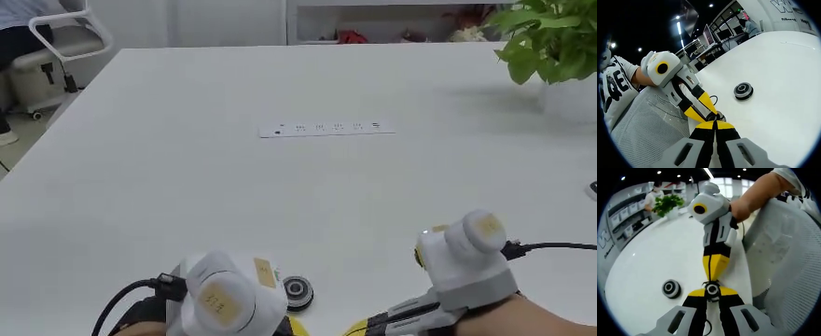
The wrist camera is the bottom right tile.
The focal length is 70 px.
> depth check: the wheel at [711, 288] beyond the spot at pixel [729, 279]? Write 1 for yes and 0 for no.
0
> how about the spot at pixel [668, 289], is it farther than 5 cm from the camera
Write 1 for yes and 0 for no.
1
